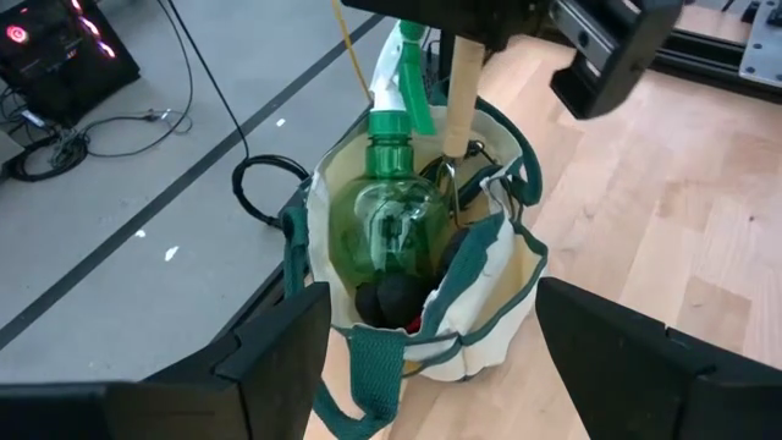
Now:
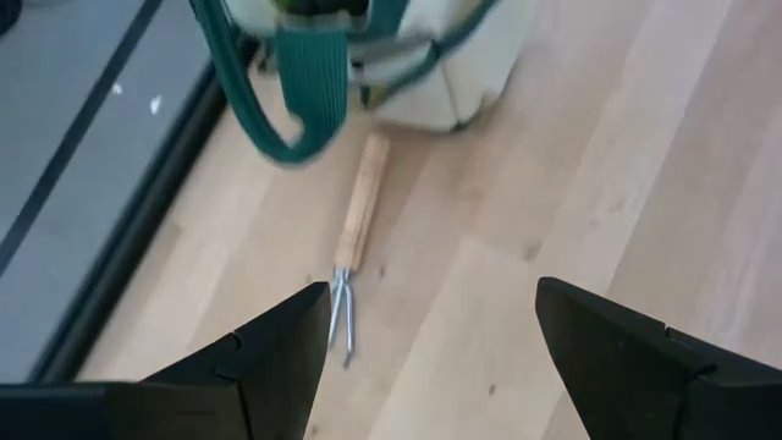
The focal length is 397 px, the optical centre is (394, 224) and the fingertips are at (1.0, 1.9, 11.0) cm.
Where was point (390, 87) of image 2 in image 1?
[422, 365]
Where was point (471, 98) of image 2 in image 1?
[479, 366]
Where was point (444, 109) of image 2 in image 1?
[457, 372]
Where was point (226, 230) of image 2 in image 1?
out of view
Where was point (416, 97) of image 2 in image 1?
[439, 367]
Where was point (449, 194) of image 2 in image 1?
[453, 435]
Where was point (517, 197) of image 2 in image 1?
out of view
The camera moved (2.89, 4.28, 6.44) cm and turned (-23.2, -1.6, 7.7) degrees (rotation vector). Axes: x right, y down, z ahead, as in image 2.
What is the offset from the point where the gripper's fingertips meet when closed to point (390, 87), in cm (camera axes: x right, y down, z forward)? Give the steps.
Same point in image 1: (422, 365)
Lens distortion: small
Without the rotation = (422, 365) rotated by (23.2, 1.6, -7.7) degrees = (439, 194)
Shift in y = 194 - 87 = 107 px
Pixels from centre = 194 - 224 = -30 px
Depth = (focal length * move down - pixels from centre * move ahead) / shift = (397 * 4.28 - (-30) * 6.44) / 107 = (1699.16 - (-193.2)) / 107 = 1892.36 / 107 = 17.7 cm
Right of the camera = (x - centre x) * depth / focal length = (390 - 394) * 17.7 / 397 = -0.2 cm
Down from the camera = (y - centre y) * depth / focal length = (87 - 224) * 17.7 / 397 = -6.1 cm
From the fingertips = (right, down, depth) - fingertips = (-0.2, -6.1, 17.7) - (1.0, 1.9, 11.0) = (-1.2, -8.0, 6.7) cm
Would the fingertips close on that exact spot? no
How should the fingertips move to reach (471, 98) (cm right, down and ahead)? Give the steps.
Same point in image 1: (479, 366)
Lens distortion: small
Without the rotation = (479, 366) rotated by (23.2, 1.6, -7.7) degrees = (493, 188)
Shift in y = 188 - 98 = 90 px
Pixels from centre = 188 - 224 = -36 px
Depth = (focal length * move down - pixels from centre * move ahead) / shift = (397 * 4.28 - (-36) * 6.44) / 90 = (1699.16 - (-231.84)) / 90 = 1931 / 90 = 21.5 cm
Right of the camera = (x - centre x) * depth / focal length = (471 - 394) * 21.5 / 397 = 4.2 cm
Down from the camera = (y - centre y) * depth / focal length = (98 - 224) * 21.5 / 397 = -6.8 cm
From the fingertips = (right, down, depth) - fingertips = (4.2, -6.8, 21.5) - (1.0, 1.9, 11.0) = (3.2, -8.7, 10.5) cm
Would the fingertips close on that exact spot? no
